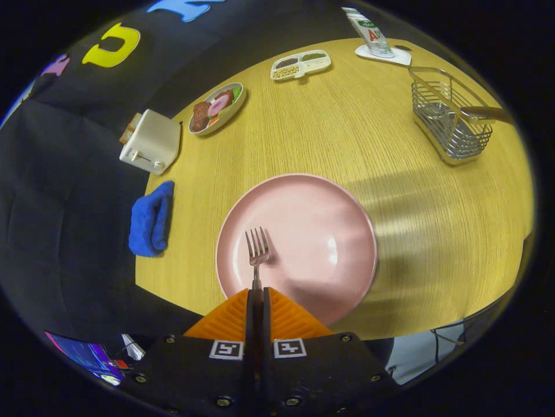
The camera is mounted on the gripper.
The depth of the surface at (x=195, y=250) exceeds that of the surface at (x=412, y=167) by 139 mm.
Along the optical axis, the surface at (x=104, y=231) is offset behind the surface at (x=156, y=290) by 219 mm.
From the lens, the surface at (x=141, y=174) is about 800 mm away.
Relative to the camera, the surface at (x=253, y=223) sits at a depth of 255 mm.
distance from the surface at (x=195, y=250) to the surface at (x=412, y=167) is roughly 367 mm
